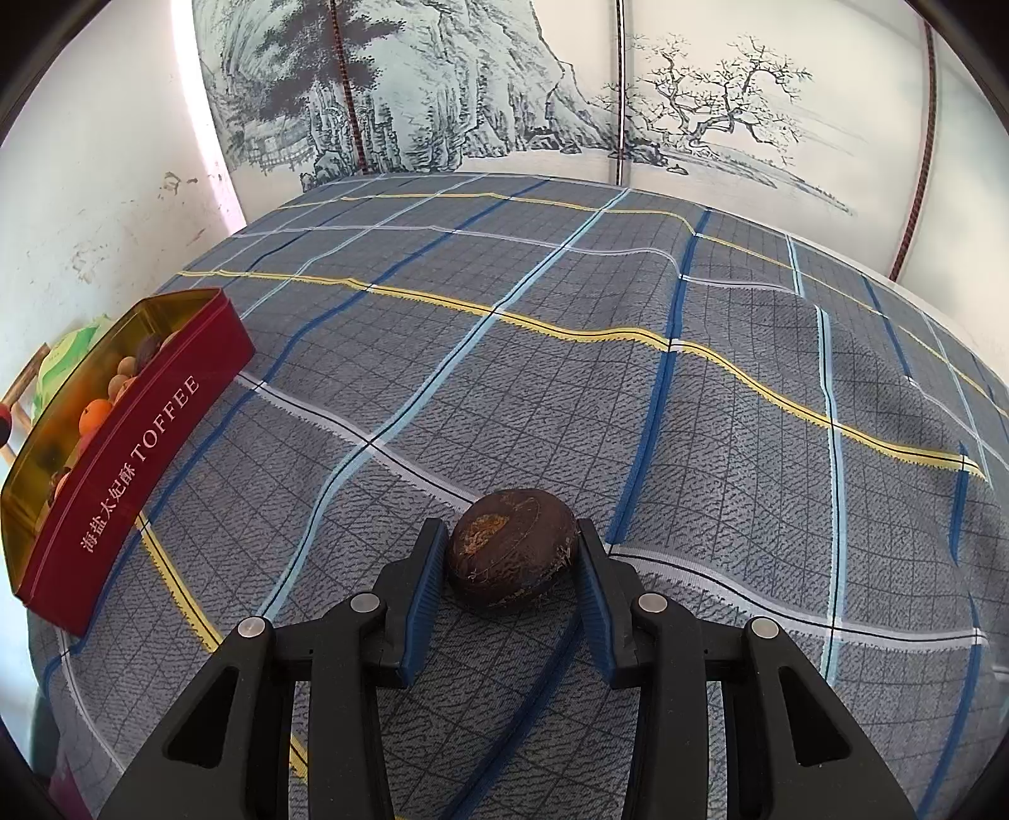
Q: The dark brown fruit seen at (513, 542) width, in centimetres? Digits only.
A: 3.6
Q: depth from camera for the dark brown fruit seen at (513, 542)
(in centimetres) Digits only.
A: 10.2
